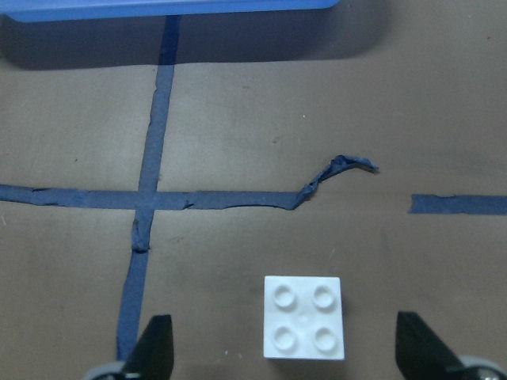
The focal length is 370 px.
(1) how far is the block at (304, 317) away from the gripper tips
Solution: About 1.5 cm.
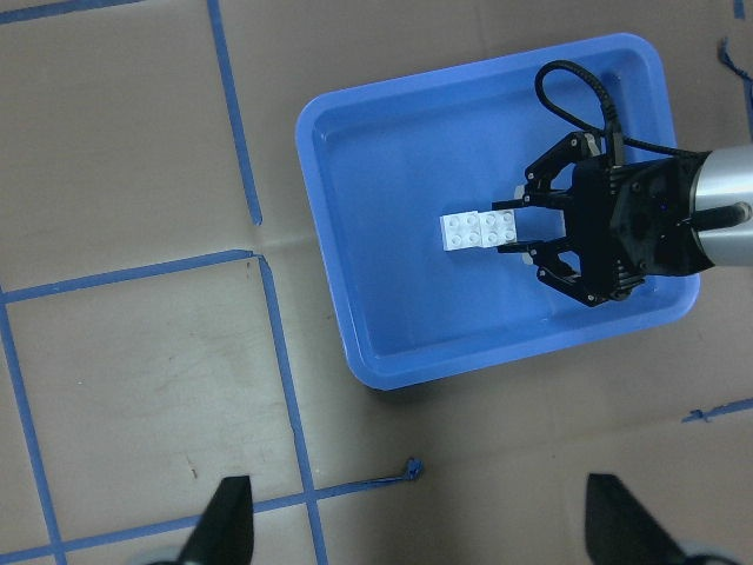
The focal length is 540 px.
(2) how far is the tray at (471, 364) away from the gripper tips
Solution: About 34.3 cm.
